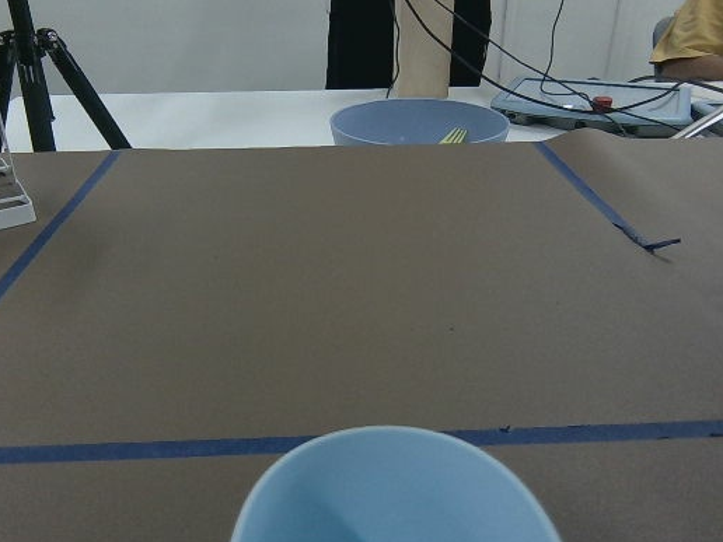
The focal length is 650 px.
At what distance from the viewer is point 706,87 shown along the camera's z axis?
3.921 feet

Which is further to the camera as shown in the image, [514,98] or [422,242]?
[514,98]

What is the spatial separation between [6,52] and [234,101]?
0.500 metres

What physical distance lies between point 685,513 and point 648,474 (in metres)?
0.020

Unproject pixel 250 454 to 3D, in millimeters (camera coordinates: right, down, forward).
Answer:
(-45, 75, 264)

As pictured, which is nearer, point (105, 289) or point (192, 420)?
point (192, 420)

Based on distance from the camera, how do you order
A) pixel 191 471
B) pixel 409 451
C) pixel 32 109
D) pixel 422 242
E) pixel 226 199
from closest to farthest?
pixel 409 451 → pixel 191 471 → pixel 422 242 → pixel 226 199 → pixel 32 109

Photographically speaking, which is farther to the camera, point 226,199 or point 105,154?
point 105,154

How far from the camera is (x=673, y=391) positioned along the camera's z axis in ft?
0.993

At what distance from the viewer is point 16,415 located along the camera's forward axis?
0.284m

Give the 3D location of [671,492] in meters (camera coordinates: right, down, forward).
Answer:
(0.118, 0.084, 0.250)

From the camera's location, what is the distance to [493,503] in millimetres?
174

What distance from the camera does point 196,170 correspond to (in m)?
0.558

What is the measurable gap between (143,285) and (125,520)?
0.177 meters

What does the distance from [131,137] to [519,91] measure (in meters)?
0.640

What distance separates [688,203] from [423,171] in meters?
0.206

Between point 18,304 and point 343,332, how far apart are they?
18.7 centimetres

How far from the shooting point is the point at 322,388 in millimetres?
301

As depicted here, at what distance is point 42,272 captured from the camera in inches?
15.69

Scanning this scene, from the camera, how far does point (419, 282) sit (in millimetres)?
390

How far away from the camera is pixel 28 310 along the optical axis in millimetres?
359

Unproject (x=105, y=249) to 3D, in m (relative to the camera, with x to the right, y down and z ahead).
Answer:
(-0.169, -0.014, 0.426)

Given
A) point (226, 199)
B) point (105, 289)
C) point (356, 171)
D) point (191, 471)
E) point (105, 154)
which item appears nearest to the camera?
point (191, 471)
